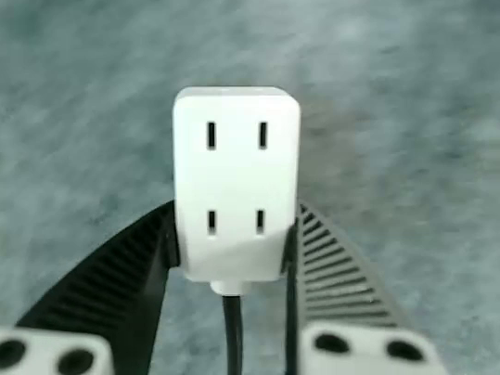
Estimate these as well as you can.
| object length the held socket near 235,161 | 5.8cm |
| width of the held socket near 235,161 | 3.1cm |
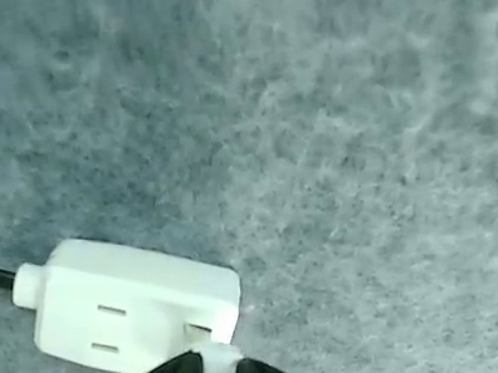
| object length the white outlet socket near 130,305 | 5.5cm |
| width of the white outlet socket near 130,305 | 3.2cm |
